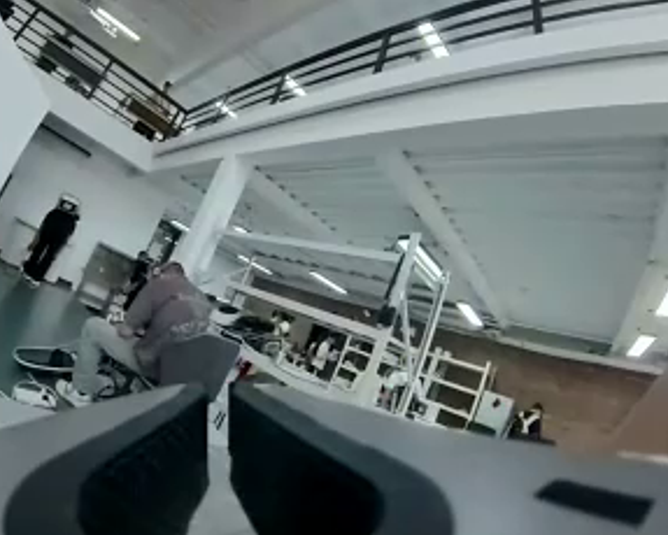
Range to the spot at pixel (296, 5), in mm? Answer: I'd estimate 4219 mm.
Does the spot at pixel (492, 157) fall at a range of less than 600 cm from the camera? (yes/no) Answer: Yes
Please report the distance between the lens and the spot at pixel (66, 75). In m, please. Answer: Around 3.636 m.
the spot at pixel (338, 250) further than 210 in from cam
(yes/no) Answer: No
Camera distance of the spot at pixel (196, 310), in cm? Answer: About 189.3 cm.
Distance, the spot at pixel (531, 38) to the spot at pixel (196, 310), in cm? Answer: About 241.2 cm.
